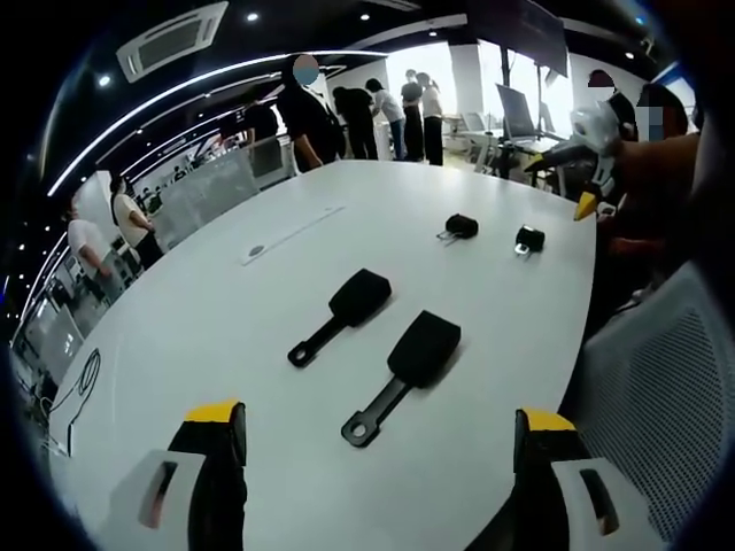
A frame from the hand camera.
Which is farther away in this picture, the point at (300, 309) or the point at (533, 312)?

It would be the point at (300, 309).

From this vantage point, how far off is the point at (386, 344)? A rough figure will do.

Roughly 27 cm from the viewpoint.

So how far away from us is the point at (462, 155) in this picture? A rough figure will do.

Maybe 315 cm.

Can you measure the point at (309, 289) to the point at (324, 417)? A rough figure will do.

20 cm or so.

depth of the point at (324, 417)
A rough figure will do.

The depth is 22 cm.

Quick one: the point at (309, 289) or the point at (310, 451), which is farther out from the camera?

The point at (309, 289) is more distant.

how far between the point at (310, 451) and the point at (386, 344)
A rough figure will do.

They're about 14 cm apart.

